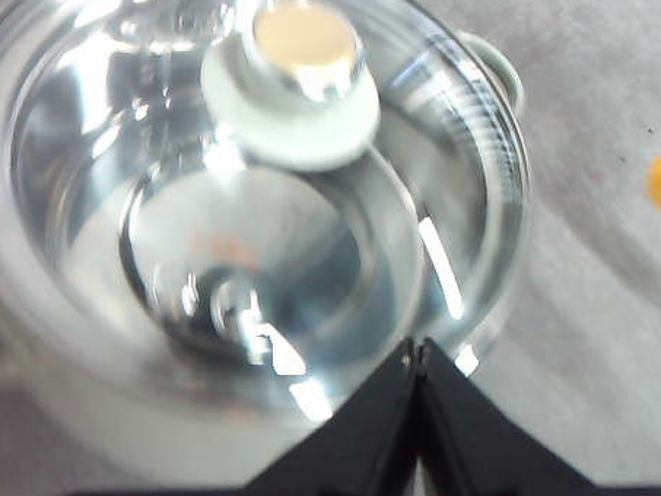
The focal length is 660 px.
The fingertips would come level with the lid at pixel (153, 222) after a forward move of 21 centimetres.
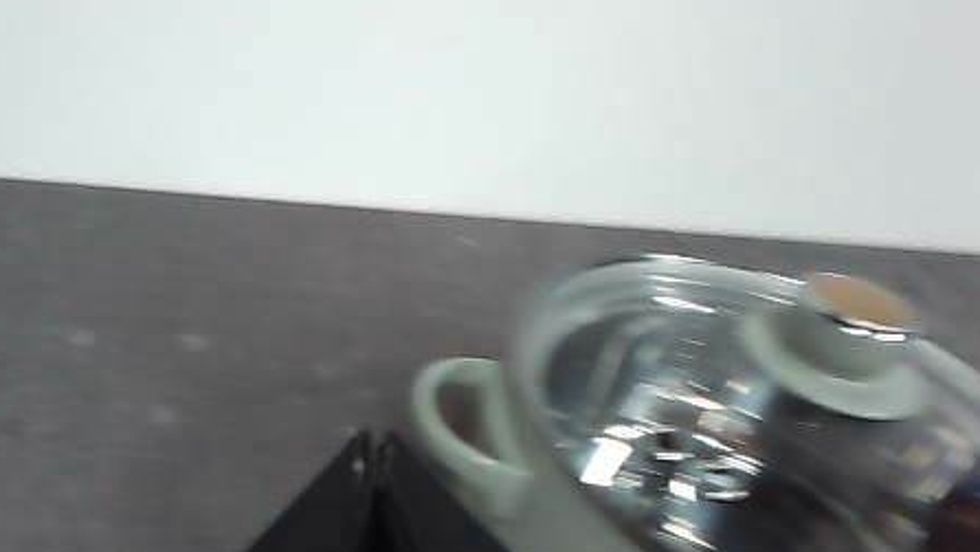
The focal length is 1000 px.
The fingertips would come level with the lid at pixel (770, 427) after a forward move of 23 centimetres.
